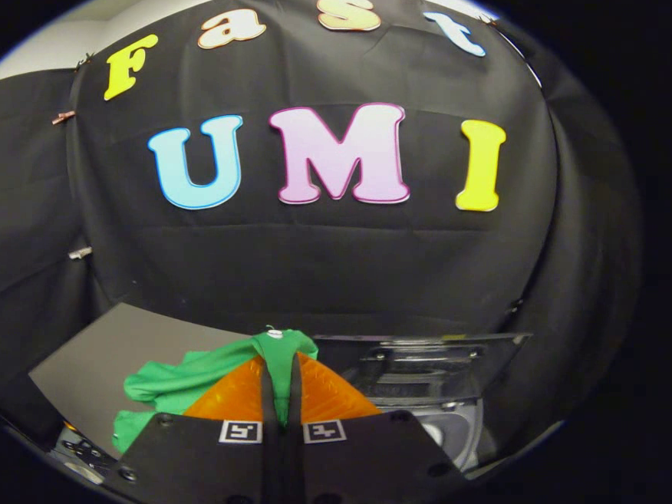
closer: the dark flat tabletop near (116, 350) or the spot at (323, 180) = dark flat tabletop near (116, 350)
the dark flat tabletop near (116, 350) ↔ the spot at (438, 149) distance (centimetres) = 95.0
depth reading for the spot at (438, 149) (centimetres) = 62.2
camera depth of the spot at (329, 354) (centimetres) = 35.4
